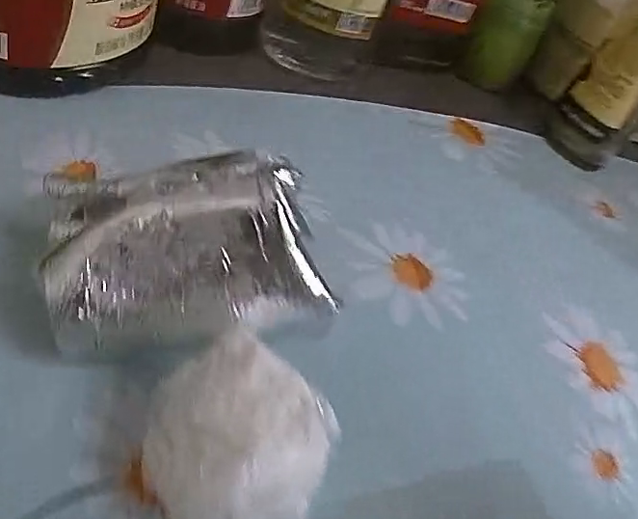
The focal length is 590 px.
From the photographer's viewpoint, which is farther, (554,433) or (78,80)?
(78,80)

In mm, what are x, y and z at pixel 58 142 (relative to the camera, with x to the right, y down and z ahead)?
(-108, -54, 234)

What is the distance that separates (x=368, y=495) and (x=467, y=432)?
0.05 meters

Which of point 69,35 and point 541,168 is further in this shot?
point 541,168

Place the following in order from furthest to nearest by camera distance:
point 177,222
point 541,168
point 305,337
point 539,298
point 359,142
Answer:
point 541,168, point 359,142, point 539,298, point 305,337, point 177,222

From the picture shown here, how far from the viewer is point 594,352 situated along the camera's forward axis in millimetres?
263

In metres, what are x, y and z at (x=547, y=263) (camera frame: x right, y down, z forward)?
(0.118, -0.001, 0.291)

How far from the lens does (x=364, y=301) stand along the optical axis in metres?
0.23

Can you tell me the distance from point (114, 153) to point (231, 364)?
13.3cm

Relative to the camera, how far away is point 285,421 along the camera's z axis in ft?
0.47

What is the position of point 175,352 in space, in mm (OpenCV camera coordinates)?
(-47, 30, 189)

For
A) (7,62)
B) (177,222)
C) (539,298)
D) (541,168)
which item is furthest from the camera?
(541,168)

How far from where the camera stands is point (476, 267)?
0.879 ft

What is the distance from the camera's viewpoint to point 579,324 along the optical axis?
0.27 m

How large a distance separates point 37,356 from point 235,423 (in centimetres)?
7.8

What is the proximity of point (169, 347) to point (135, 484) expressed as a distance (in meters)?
0.05

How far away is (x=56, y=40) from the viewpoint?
0.750ft

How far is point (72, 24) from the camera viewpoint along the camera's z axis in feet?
0.74

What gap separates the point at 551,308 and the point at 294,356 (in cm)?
13.8

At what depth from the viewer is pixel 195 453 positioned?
134mm

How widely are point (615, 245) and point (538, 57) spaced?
151 mm

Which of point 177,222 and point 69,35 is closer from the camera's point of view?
point 177,222

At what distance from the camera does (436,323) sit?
0.777 feet
